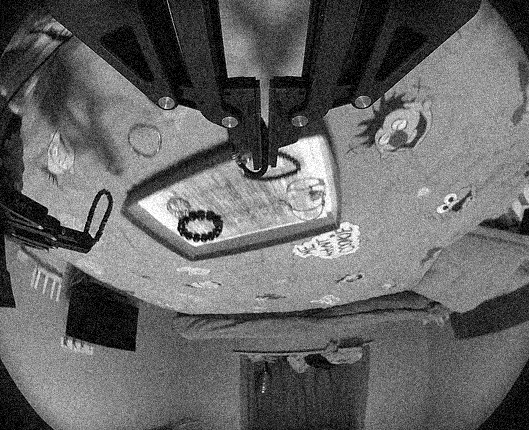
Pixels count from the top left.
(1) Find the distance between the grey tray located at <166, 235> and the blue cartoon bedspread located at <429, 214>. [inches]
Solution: 20.7
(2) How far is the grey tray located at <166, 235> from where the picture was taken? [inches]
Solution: 13.4
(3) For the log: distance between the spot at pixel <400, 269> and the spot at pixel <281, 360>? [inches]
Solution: 94.6
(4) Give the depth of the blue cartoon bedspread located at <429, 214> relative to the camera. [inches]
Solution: 12.8
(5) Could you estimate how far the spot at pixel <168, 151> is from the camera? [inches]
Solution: 8.6
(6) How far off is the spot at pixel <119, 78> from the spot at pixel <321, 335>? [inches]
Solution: 95.5
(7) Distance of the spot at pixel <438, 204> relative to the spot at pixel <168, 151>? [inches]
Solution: 18.8
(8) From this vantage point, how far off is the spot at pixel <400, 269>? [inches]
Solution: 23.1
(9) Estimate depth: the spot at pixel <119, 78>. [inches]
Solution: 5.5
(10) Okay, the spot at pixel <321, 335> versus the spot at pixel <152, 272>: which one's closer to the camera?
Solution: spot at pixel <152, 272>
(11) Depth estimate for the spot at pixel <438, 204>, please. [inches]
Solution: 11.9
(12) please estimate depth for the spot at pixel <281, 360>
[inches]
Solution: 86.1
